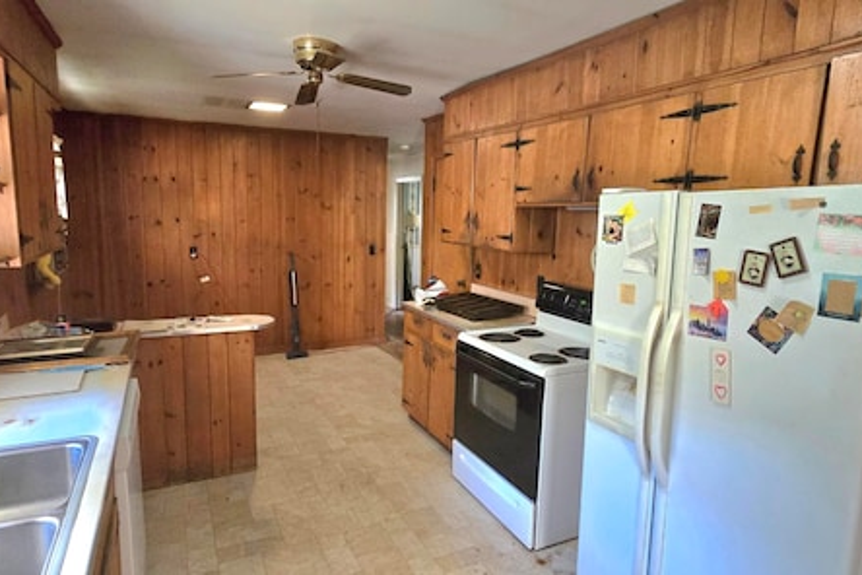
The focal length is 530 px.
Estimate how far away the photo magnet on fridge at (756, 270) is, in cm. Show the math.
Endpoints: (758, 250), (750, 286)
Physical size: about 9.9 cm
Size in the image = sqrt((758 - 750)^2 + (286 - 250)^2) = 37 px
Distance = focal length * physical size / size in the image = 530 * 9.9 / 37 = 141.8 cm
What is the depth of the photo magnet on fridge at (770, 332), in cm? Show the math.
Endpoints: (756, 317), (786, 342)
Physical size: about 10.4 cm
Size in the image = sqrt((786 - 756)^2 + (342 - 317)^2) = 39 px
Distance = focal length * physical size / size in the image = 530 * 10.4 / 39 = 141.3 cm
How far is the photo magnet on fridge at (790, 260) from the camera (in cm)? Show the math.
Endpoints: (782, 239), (793, 276)
Physical size: about 9.8 cm
Size in the image = sqrt((793 - 782)^2 + (276 - 239)^2) = 39 px
Distance = focal length * physical size / size in the image = 530 * 9.8 / 39 = 133.2 cm
